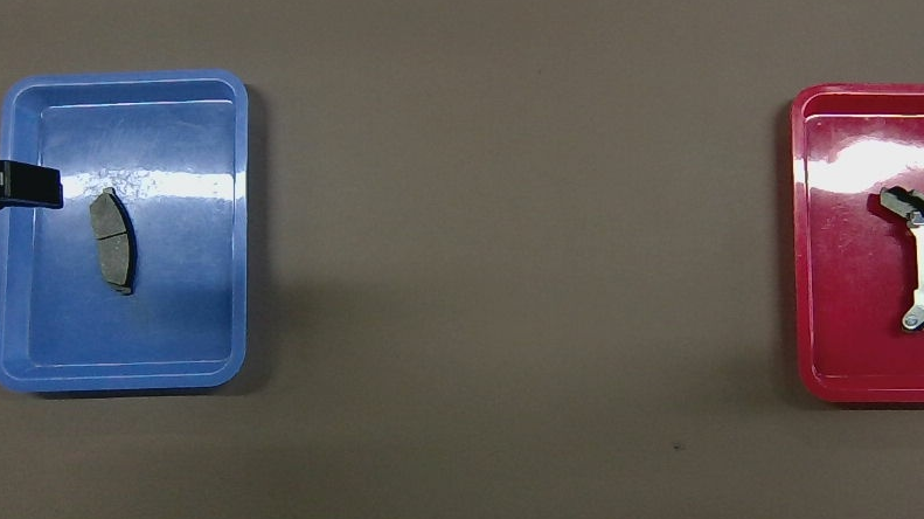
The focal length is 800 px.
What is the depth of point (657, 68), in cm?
88.4
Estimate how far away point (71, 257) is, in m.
0.852
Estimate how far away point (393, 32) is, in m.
0.887
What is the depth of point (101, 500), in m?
0.818
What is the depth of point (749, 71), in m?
0.881
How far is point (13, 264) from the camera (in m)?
0.839
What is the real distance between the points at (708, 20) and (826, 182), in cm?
22.0
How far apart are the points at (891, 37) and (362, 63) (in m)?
0.586
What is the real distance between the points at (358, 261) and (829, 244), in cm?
50.5
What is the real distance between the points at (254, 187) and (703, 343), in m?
0.510
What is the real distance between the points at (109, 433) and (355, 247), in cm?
32.0
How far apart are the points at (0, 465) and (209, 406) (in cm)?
22.6
